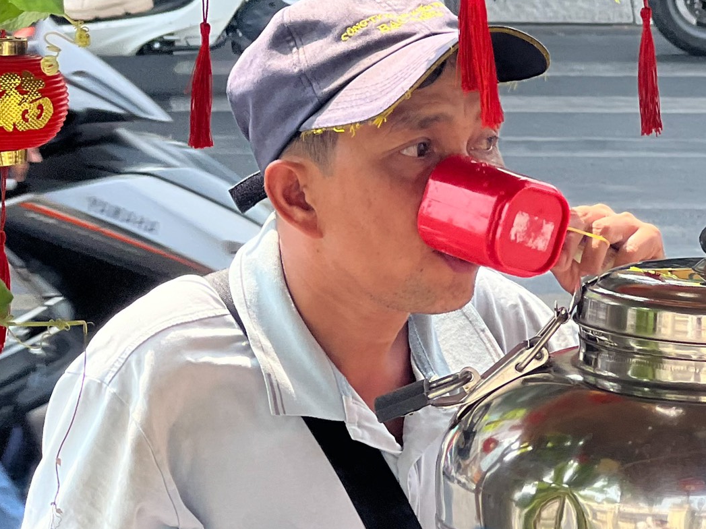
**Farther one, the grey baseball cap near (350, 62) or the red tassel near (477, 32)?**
The grey baseball cap is more distant.

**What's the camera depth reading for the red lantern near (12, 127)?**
The depth is 2.22 metres.

